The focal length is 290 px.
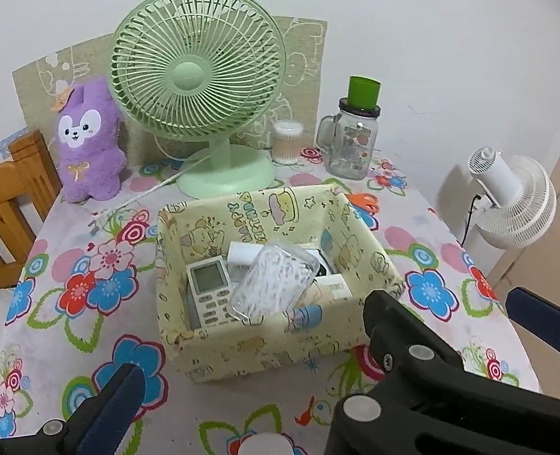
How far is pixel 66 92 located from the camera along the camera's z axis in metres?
0.386

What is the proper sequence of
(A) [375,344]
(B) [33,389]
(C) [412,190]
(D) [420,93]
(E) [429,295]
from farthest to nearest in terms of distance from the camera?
(D) [420,93] → (C) [412,190] → (E) [429,295] → (B) [33,389] → (A) [375,344]

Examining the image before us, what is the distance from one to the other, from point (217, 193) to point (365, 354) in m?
0.322

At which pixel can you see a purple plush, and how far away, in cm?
(87, 140), 39.9 cm

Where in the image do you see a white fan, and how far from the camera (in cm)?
[509, 202], 60.3 cm

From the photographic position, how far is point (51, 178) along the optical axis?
463mm

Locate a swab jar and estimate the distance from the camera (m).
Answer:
[287,140], 0.524 m

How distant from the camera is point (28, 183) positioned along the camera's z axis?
437mm

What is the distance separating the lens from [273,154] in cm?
56.2

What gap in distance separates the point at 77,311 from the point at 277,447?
0.281 metres

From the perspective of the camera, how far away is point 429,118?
64.0 cm

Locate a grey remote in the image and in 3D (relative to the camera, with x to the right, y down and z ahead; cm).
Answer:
[209,290], at (-7.4, 6.5, 29.3)

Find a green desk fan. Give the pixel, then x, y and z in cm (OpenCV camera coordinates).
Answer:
[197,78], at (-8.7, -17.0, 28.8)

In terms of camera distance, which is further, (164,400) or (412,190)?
(412,190)

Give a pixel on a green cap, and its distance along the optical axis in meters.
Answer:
(363, 94), 0.433 meters

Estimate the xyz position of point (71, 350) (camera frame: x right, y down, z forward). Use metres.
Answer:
(-0.237, 0.128, 0.247)

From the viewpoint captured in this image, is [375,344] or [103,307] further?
[103,307]

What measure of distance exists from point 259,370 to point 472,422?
9.20 inches

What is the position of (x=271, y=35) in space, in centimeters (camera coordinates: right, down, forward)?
(-0.6, -22.2, 28.2)

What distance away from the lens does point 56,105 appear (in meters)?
0.386

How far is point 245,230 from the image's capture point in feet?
1.067

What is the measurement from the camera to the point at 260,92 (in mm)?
329

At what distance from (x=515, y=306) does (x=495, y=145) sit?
89.4 cm
